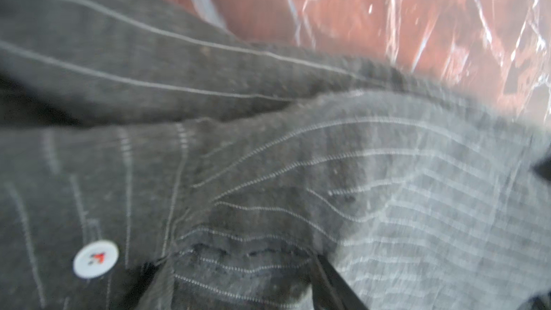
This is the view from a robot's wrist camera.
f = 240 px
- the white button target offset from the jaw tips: 41 millimetres left, 27 millimetres up, 15 millimetres back
